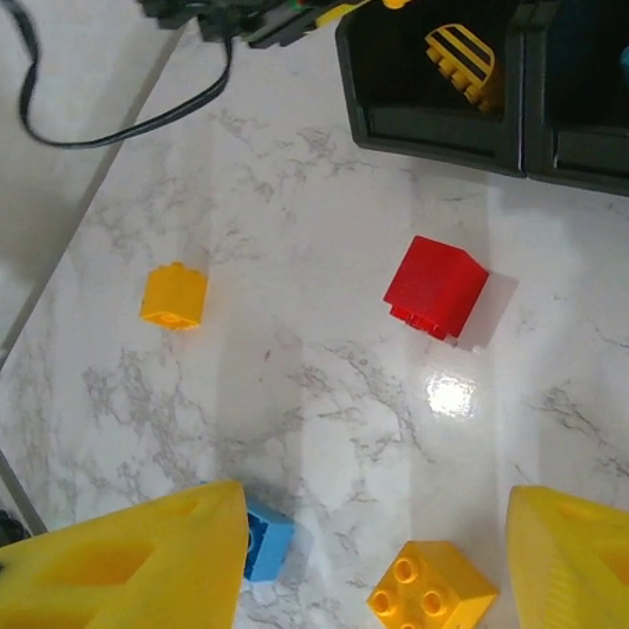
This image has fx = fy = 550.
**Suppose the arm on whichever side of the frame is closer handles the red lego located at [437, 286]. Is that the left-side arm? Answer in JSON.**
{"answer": "no"}

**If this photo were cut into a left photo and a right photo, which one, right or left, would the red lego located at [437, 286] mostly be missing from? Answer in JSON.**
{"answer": "left"}

